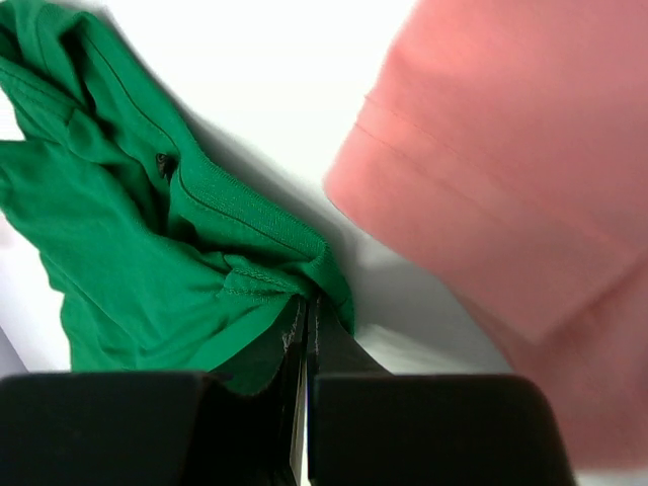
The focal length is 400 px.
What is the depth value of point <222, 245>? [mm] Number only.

164

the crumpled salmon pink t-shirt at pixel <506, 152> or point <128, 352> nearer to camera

crumpled salmon pink t-shirt at pixel <506, 152>

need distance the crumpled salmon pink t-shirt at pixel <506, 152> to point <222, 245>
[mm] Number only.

113

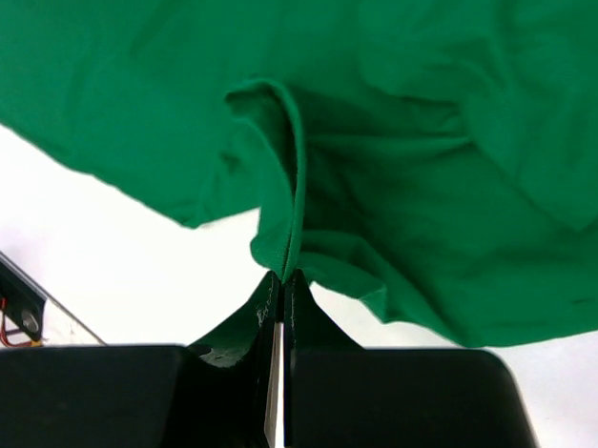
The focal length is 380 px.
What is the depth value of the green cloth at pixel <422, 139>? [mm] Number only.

188

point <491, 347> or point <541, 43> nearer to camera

point <541, 43>

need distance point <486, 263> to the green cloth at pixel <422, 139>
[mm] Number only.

74

